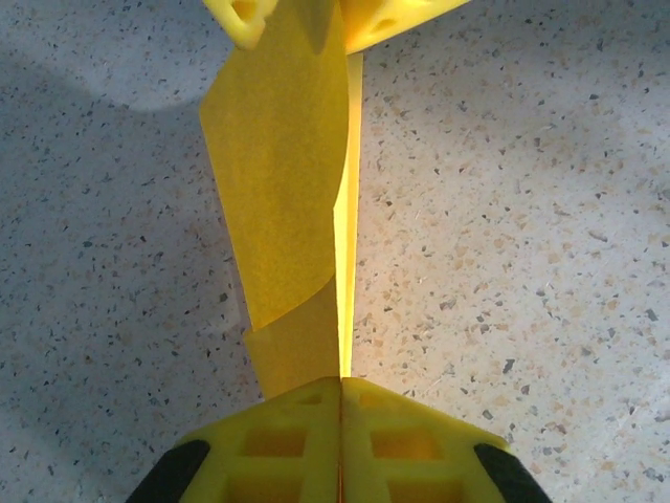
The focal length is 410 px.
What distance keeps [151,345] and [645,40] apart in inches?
8.89

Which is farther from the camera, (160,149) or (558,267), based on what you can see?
(160,149)

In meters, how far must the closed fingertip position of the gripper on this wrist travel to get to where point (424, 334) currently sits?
0.06

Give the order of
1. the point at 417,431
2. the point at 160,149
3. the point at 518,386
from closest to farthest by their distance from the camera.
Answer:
the point at 417,431 < the point at 518,386 < the point at 160,149

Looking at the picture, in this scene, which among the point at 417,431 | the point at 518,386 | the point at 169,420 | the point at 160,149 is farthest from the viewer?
the point at 160,149

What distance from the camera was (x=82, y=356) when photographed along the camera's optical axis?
0.581ft

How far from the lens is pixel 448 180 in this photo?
0.511 ft

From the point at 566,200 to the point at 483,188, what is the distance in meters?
0.03

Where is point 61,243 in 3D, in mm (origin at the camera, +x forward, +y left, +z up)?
(191, 129, 3)

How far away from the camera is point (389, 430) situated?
7.0 cm

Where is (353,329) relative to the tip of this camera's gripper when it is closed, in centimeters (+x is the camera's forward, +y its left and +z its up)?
(6.0, -0.6, 0.5)

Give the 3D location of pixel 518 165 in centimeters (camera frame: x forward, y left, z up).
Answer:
(15.1, -6.8, 3.2)

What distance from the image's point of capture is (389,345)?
150 mm

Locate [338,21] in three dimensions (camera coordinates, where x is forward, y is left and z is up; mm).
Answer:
(94, -1, 53)

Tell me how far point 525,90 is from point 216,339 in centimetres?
15.6

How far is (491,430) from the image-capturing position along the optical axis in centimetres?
13.7

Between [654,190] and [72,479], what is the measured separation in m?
0.25

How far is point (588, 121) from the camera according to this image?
14.8 cm

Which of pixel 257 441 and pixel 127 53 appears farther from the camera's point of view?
pixel 127 53

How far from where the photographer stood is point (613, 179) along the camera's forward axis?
143mm

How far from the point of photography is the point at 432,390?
14.3 centimetres

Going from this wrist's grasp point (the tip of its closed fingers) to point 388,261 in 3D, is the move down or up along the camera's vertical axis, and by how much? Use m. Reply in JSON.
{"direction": "up", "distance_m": 0.030}

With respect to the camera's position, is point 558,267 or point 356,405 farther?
point 558,267

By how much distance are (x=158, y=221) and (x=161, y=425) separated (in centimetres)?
8.6

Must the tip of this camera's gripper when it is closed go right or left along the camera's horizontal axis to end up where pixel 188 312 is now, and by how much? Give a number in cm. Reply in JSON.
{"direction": "left", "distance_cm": 6.2}

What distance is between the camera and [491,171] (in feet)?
0.50
